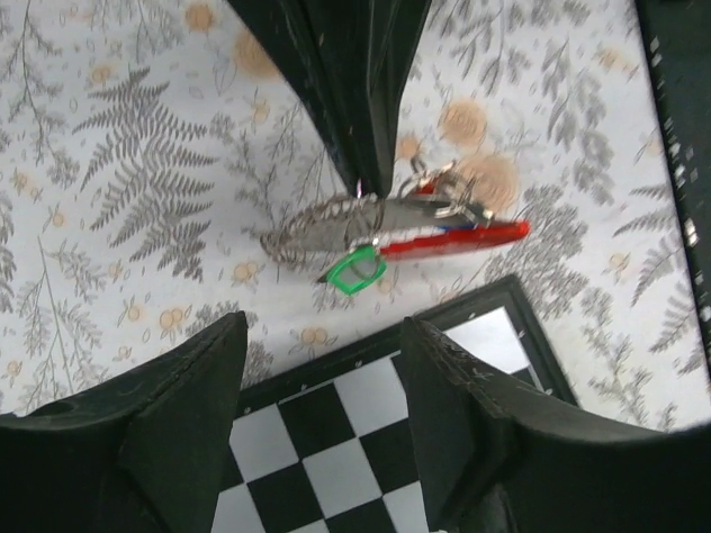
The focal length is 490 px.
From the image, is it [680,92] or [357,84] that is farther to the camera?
[680,92]

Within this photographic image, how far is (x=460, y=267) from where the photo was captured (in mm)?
307

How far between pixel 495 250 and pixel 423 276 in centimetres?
4.7

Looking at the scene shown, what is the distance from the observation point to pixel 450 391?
90 millimetres

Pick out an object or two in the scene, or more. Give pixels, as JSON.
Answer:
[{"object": "green key", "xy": [353, 269]}, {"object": "keyring", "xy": [456, 237]}]

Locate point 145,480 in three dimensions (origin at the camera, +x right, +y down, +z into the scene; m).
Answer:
(-0.031, 0.031, 0.068)

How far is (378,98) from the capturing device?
0.450 feet

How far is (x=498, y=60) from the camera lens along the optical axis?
1.040ft

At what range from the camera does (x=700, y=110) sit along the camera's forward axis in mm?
305

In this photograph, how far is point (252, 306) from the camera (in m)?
0.31

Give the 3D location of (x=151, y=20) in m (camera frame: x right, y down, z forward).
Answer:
(-0.146, -0.175, 0.335)

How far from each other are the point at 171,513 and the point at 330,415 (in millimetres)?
209

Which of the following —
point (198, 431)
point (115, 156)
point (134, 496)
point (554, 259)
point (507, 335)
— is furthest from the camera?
point (115, 156)

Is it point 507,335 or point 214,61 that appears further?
point 214,61

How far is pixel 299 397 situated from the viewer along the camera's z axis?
286 millimetres

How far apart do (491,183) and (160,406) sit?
27.1cm

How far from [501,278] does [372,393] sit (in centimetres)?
10.0

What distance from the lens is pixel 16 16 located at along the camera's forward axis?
0.34 meters
